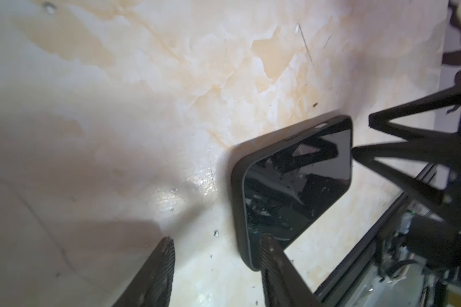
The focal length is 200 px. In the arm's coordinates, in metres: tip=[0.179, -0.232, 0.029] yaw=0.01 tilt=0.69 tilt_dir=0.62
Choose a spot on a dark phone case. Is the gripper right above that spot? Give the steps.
Dark phone case: pixel (238, 207)
Spot straight below the gripper: (194, 231)
Gap right in the image ≈ 0.027 m
Gap up in the image ≈ 0.009 m
Image right, in the arm's axes = (cos(yaw), sin(yaw)) = (cos(0.01), sin(0.01)) = (1.000, 0.010)
Image up, in the arm's axes = (-sin(yaw), cos(yaw)) = (-0.010, 1.000)
Move = gap right × image right + gap up × image up = 0.027 × (1.000, 0.010) + 0.009 × (-0.010, 1.000) = (0.027, 0.009) m
Target = tip + move = (0.179, -0.232) + (0.027, 0.009) = (0.206, -0.223) m
Length of the move = √(0.027² + 0.009²) = 0.028 m
Lined up (within 0.02 m)? 0.028 ≥ 0.02, so no
